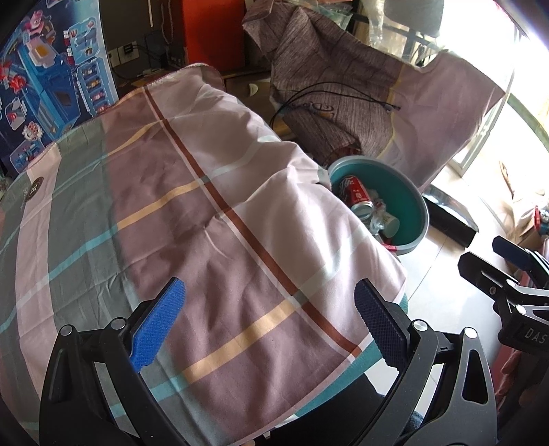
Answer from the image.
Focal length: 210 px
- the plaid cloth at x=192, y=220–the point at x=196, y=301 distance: 10 centimetres
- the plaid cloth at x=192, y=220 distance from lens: 24 centimetres
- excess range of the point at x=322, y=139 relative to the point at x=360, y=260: 25 centimetres
